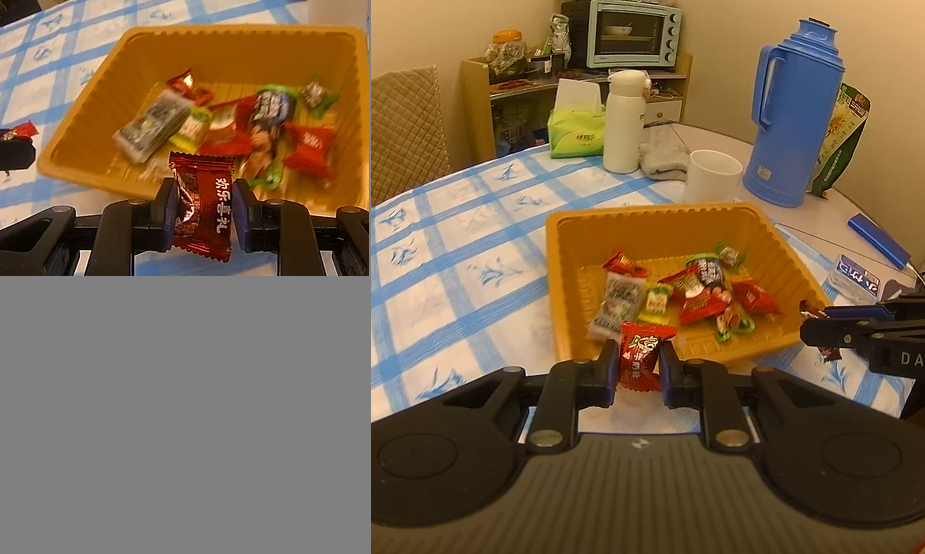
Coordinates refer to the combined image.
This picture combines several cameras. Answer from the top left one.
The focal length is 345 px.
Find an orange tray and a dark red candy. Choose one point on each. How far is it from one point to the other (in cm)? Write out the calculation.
Orange tray: pixel (95, 108), depth ≈ 34.0 cm
Dark red candy: pixel (202, 202), depth ≈ 13.7 cm
Gap across the image ≈ 11.7 cm
Depth gap = 34.0 - 13.7 = 20.3 cm
Straight-line distance = √(gap across the image² + depth gap²) = √(11.7² + 20.3²) = 23.4 cm
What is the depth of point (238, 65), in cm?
38.2
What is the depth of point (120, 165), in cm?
34.5
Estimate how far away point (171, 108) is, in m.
0.356
